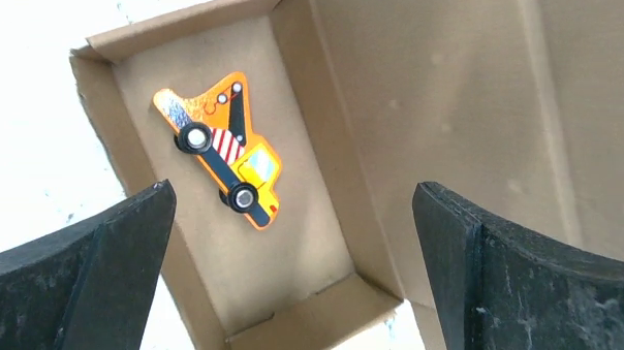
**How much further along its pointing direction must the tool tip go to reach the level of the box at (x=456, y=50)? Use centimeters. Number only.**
3.7

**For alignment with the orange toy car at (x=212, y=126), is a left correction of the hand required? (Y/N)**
Y

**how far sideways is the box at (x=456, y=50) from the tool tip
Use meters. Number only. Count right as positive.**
0.060

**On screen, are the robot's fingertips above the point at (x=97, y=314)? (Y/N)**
Y

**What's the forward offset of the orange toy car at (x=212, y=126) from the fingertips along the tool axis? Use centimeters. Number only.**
5.7

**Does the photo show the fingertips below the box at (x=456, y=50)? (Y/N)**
Y

